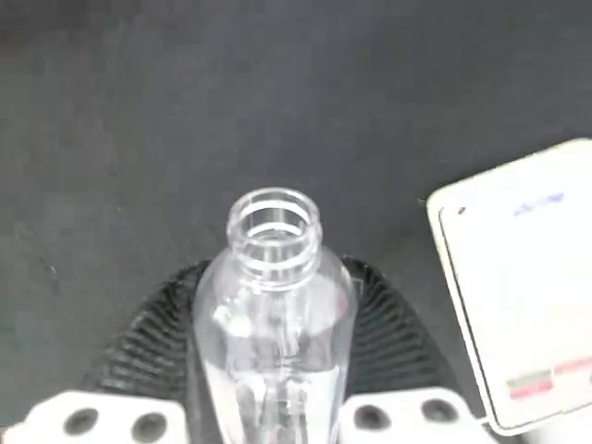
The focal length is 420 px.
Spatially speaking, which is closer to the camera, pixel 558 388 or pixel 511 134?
pixel 511 134

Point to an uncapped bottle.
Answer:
(274, 232)

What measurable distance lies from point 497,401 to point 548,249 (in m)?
0.098

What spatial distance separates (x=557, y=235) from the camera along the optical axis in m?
0.209

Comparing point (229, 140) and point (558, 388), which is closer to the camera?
point (229, 140)

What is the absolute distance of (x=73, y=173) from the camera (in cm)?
19.4

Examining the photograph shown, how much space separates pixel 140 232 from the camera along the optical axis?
0.206 m

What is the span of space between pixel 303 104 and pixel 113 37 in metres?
0.082

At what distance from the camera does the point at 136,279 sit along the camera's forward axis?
21.6 cm

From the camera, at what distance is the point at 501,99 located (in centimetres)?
18.4

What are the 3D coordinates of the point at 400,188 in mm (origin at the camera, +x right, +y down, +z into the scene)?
(51, -14, 198)

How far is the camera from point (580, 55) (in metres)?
0.178

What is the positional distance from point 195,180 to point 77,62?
0.068 meters

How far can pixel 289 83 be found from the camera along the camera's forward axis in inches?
7.07

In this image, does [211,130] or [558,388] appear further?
[558,388]

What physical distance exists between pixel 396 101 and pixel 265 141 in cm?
6.0

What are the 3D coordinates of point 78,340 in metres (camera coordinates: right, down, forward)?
(-0.116, 0.068, 0.231)

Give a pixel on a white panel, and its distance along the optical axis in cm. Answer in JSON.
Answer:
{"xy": [519, 278], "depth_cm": 21.8}

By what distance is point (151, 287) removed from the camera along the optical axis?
21.8 cm
